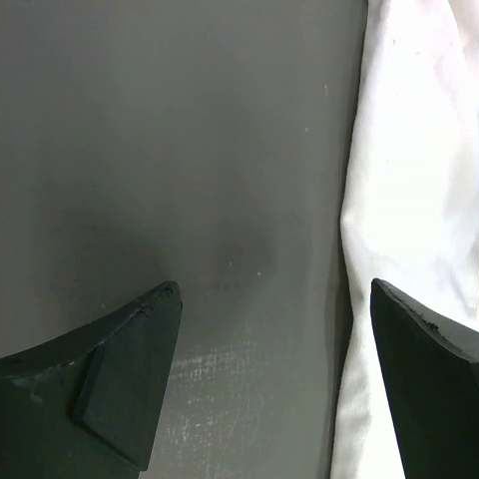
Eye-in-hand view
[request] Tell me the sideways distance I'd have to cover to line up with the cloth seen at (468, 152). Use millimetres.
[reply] It's 107 mm to the right.
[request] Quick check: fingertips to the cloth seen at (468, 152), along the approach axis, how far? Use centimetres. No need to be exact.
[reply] It's 9 cm.
